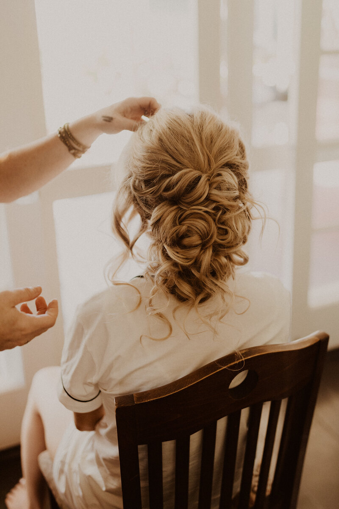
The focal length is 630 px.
How far away does the stacked bracelet at column 71, row 142 sit from the point where this was shot? Round it.
The stacked bracelet at column 71, row 142 sits about 43 in away.
Depth reading at the rolled sleeve cuff at column 78, row 402? Round it.
Roughly 36 in.
Please report the distance between the lens and the white sleeve at column 78, row 373. Round it.
Its depth is about 35 in.
